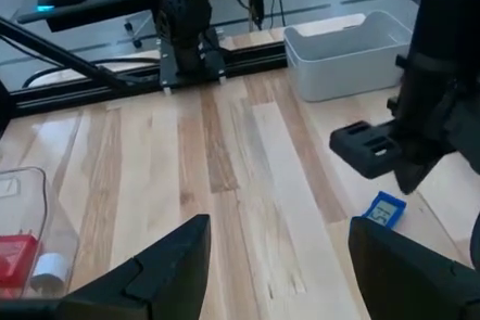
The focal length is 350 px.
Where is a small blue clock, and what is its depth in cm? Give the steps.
Location: (386, 209)
Edge pixels: (372, 203), (399, 216)
Size in pixels = sqrt((399 - 372)^2 + (216 - 203)^2) = 30 px
Physical size ≈ 3.4 cm
Depth = focal length * physical size / size in pixels = 350 * 3.4 / 30 = 39.7 cm
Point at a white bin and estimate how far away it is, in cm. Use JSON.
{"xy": [340, 60], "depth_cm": 55.0}
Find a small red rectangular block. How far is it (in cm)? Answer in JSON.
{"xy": [4, 269], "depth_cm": 39.2}
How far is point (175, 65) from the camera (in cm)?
69.3
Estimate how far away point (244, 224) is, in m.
0.440
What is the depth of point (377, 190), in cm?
45.4
